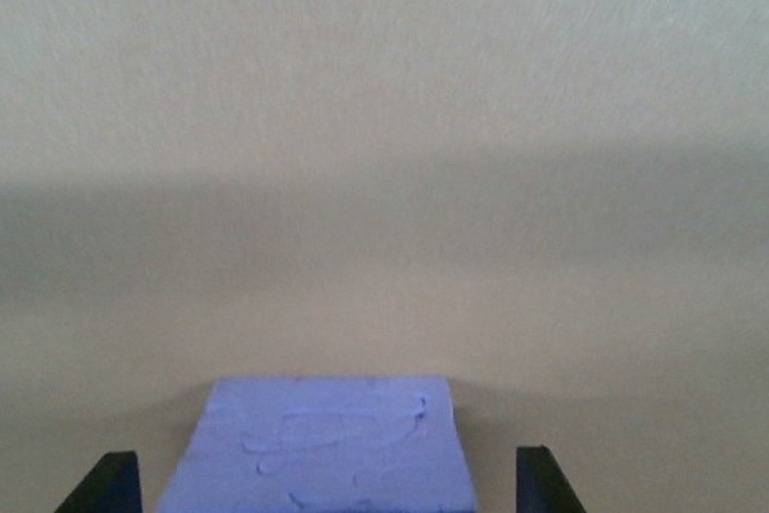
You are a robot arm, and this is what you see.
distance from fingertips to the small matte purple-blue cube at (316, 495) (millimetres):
42
